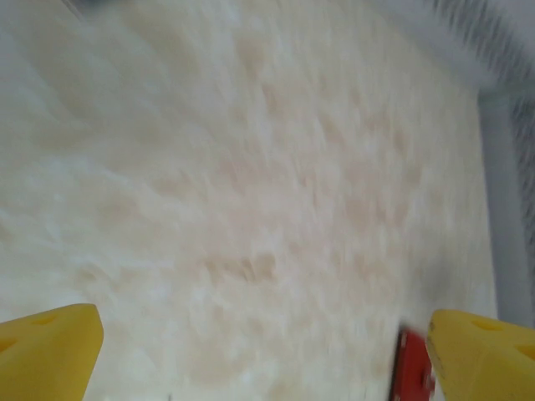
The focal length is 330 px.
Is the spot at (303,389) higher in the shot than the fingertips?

Nope.

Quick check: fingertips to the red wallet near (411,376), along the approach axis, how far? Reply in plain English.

20.7 centimetres or so.

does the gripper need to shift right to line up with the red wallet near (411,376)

yep

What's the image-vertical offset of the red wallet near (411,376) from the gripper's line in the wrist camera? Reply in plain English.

A correction of 30.7 centimetres down.

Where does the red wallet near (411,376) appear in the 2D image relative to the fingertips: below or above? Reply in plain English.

The red wallet near (411,376) appears below the fingertips in the 2D image.

